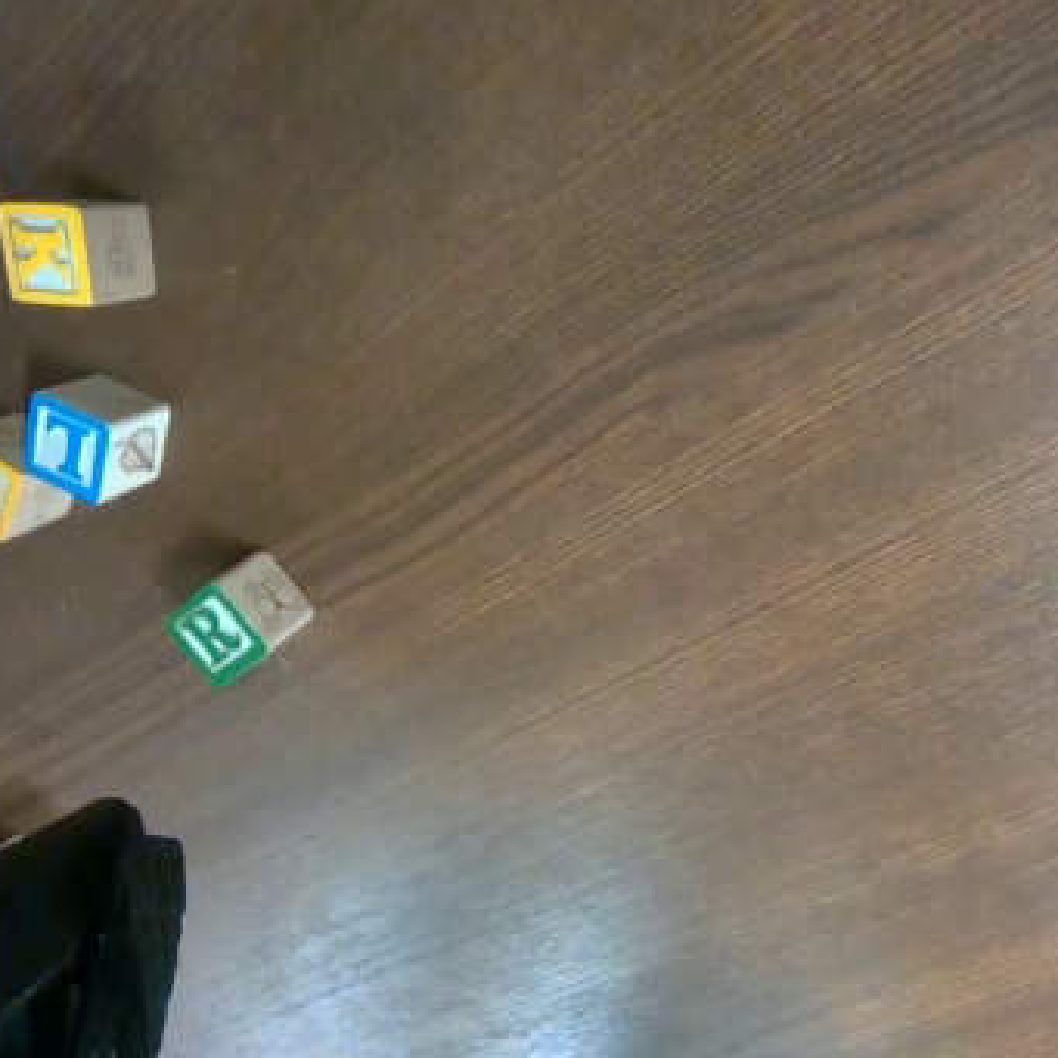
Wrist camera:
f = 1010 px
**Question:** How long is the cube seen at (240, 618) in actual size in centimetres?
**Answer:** 4.3 cm

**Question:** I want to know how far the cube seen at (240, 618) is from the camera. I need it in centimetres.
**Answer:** 33.7 cm

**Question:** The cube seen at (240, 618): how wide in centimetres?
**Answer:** 3.0 cm

